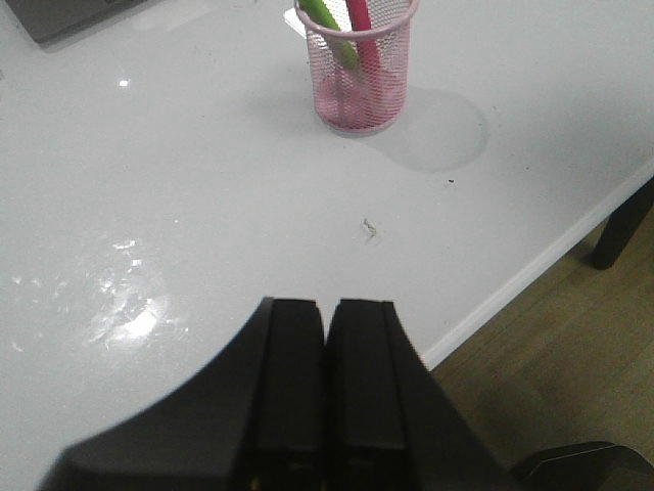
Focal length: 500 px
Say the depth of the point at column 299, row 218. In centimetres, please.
roughly 37.7 cm
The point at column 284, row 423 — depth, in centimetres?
roughly 7.5 cm
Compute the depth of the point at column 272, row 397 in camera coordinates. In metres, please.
roughly 0.081 m
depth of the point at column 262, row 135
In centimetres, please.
roughly 42.7 cm
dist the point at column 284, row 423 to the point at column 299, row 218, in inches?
roughly 12.0 in
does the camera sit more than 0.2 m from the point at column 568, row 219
yes
